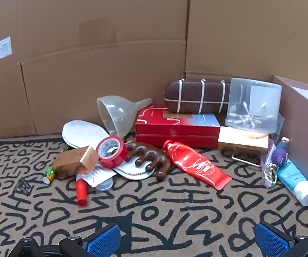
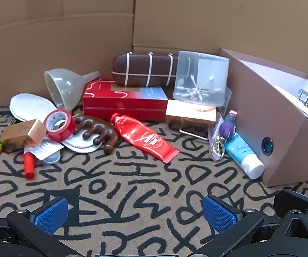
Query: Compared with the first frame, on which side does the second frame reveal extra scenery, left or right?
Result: right
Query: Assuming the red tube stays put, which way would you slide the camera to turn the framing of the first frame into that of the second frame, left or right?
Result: right
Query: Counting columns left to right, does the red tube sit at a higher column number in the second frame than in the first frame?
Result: no
